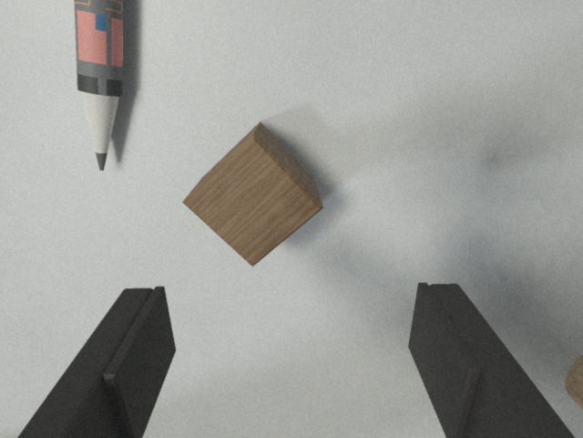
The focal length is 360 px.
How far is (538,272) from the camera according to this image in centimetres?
21.0

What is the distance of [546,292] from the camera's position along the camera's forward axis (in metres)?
0.215

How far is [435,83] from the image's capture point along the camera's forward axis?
17.0cm

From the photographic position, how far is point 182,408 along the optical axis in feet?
0.809

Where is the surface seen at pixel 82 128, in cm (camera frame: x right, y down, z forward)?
(-10.2, -4.4, 17.5)

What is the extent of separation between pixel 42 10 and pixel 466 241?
0.776 ft

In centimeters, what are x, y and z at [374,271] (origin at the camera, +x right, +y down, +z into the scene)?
(4.8, 3.0, 20.8)

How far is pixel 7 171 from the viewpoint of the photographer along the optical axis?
0.183m

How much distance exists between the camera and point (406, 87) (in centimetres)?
17.1

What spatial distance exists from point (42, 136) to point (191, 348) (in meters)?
0.145

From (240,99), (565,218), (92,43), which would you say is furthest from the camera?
(565,218)

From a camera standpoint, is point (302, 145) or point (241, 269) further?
point (241, 269)

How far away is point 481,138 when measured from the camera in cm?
18.0

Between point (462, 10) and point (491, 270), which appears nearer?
point (462, 10)

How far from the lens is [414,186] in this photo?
7.45 inches

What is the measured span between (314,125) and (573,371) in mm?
234

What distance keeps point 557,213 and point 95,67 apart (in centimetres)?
24.0
